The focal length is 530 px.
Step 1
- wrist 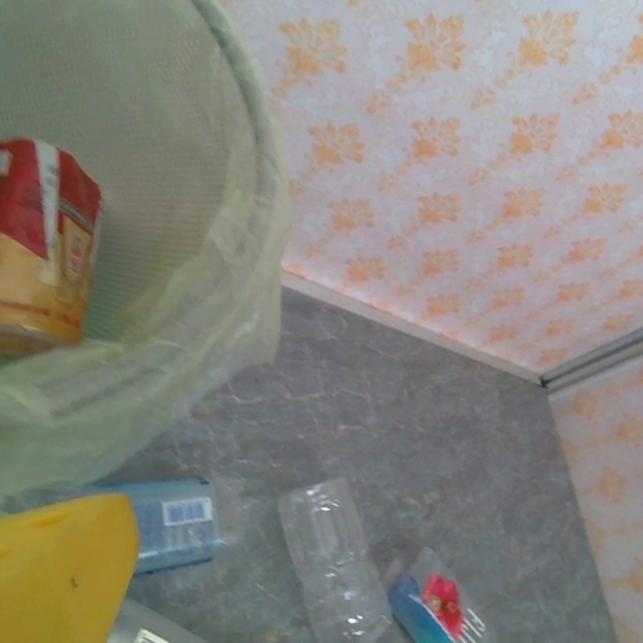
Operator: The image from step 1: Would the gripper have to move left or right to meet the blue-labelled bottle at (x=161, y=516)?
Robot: left
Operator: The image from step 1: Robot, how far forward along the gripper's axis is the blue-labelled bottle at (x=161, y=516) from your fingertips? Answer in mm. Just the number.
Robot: 175
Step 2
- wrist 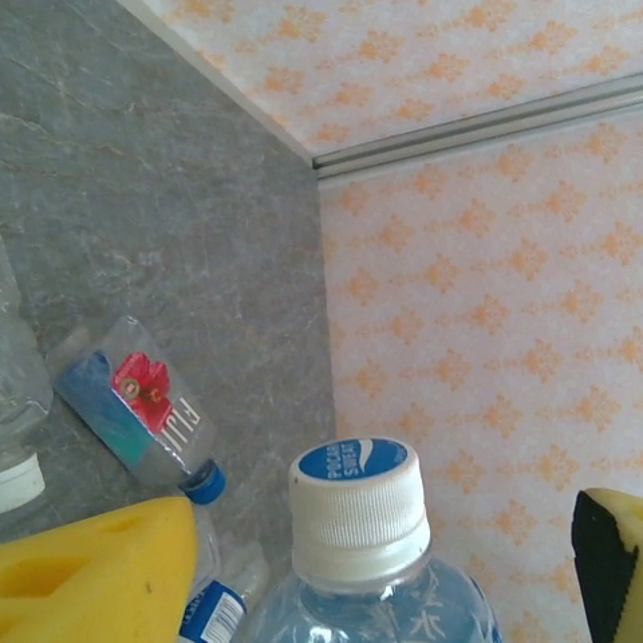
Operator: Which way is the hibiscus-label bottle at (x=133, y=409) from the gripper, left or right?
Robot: left
